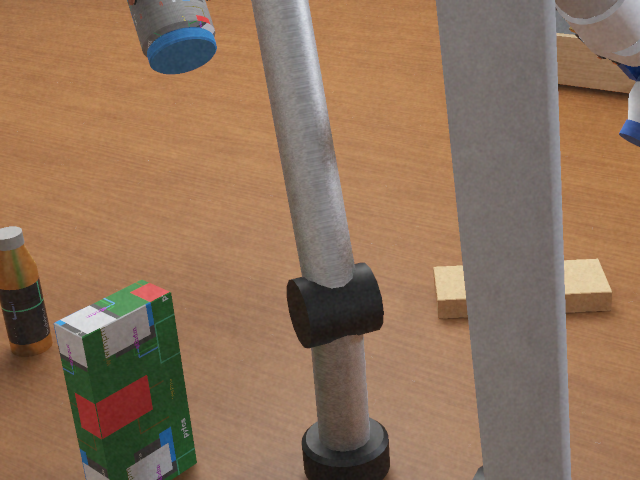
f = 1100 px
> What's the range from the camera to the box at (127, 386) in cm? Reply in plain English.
Around 89.4cm.
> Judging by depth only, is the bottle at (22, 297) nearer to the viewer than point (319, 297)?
no
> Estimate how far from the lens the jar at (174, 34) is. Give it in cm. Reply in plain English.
Depth: 118.0cm.
